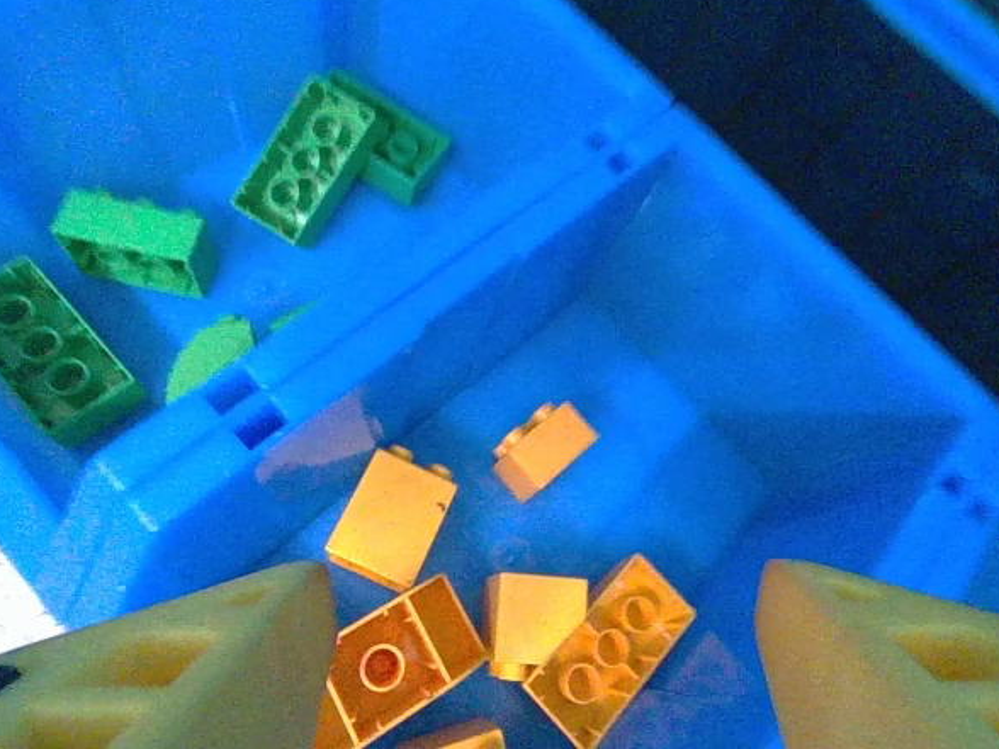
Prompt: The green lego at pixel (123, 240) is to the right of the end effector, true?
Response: no

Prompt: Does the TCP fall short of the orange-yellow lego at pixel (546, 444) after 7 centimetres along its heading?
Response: yes

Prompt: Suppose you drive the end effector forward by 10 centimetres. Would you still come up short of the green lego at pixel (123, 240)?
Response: yes

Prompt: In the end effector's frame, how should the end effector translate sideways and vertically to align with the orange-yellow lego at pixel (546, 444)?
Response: right by 0.2 centimetres, then down by 7.3 centimetres

